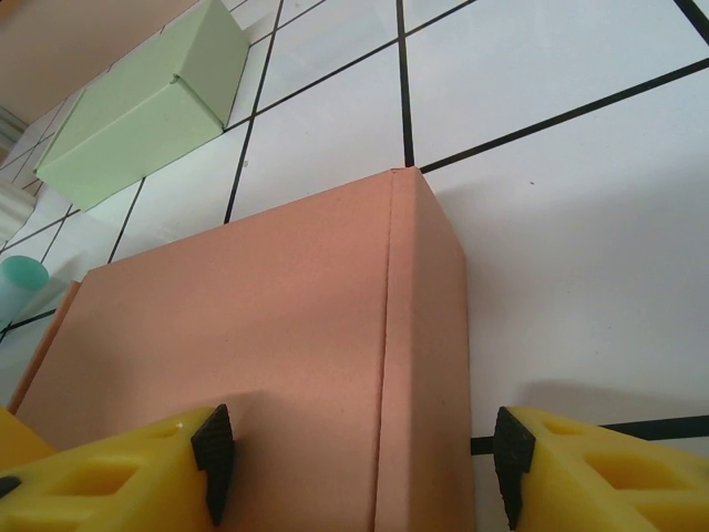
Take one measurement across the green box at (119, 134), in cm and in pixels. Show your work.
Physical size ≈ 18.1 cm
Edge pixels: (49, 186), (248, 40)
Size in the image = √((248 - 49)² + (186 - 40)²) = 247 px
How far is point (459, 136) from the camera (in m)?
0.166
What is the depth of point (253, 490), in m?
0.088
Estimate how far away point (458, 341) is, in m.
0.114
